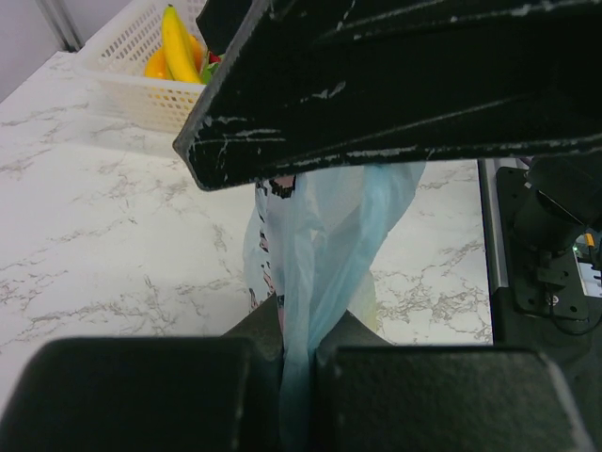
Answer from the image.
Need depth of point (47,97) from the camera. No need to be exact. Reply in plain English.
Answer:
In this image, the depth of point (47,97) is roughly 560 mm.
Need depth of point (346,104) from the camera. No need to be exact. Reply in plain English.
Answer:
In this image, the depth of point (346,104) is roughly 68 mm.
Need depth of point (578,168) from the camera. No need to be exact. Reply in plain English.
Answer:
In this image, the depth of point (578,168) is roughly 306 mm.
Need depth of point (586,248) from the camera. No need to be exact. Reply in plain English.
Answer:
In this image, the depth of point (586,248) is roughly 414 mm.
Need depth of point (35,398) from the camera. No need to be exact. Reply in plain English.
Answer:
In this image, the depth of point (35,398) is roughly 31 mm.
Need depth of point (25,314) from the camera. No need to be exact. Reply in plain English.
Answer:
In this image, the depth of point (25,314) is roughly 362 mm.
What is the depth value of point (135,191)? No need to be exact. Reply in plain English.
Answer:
The camera depth at point (135,191) is 454 mm.
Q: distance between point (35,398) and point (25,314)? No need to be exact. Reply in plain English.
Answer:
Straight-line distance, point (35,398) to point (25,314): 425 mm.
